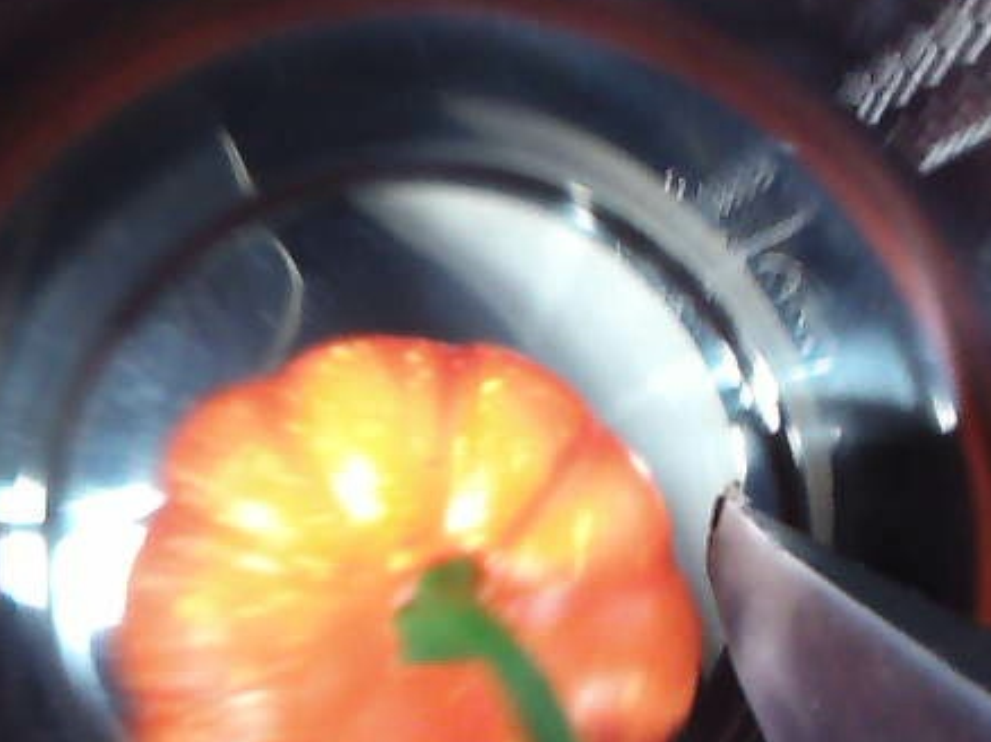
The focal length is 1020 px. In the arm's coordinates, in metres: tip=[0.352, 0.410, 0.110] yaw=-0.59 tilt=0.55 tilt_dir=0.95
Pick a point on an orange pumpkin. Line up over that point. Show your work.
Orange pumpkin: pixel (406, 600)
Going straight down, the gripper lands at: (356, 522)
Error right in the picture ≈ 0.005 m
Error up in the picture ≈ -0.009 m
Picture right, in the arm's axes = (cos(yaw), sin(yaw)) = (cos(-0.59), sin(-0.59)) = (0.831, -0.556)
Picture up, in the arm's axes = (-sin(yaw), cos(yaw)) = (0.556, 0.831)
Move = error right * picture right + error up * picture up = 0.005 * (0.831, -0.556) + (-0.009) * (0.556, 0.831) = (-0.001, -0.010) m
New position = tip + move = (0.352, 0.410) + (-0.001, -0.010) = (0.351, 0.400) m
Distance to move = sqrt((-0.001)^2 + (-0.010)^2) = 0.010 m
Lined up to begin with (within 0.02 m)? 0.010 < 0.02, so yes
